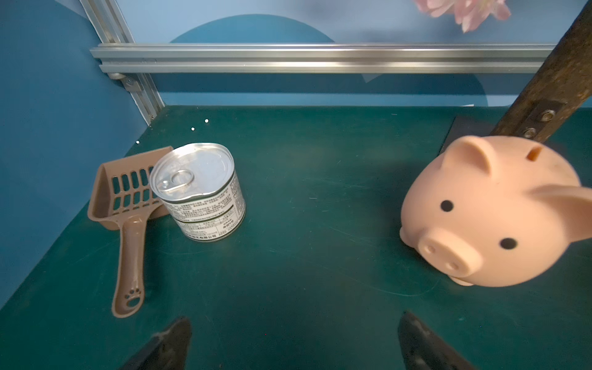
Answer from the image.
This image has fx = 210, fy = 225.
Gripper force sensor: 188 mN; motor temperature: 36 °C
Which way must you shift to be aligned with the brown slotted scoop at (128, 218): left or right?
Left.
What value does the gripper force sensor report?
It reports 188 mN.
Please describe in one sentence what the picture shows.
The picture shows a brown slotted scoop, a metal can with a printed label and a pink pig-shaped object on a dark green surface, with blue panels and a metal rail behind them.
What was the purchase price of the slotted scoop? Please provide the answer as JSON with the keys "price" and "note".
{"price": null, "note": "The purchase price cannot be determined from the photo."}
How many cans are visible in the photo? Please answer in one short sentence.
There is one can visible.
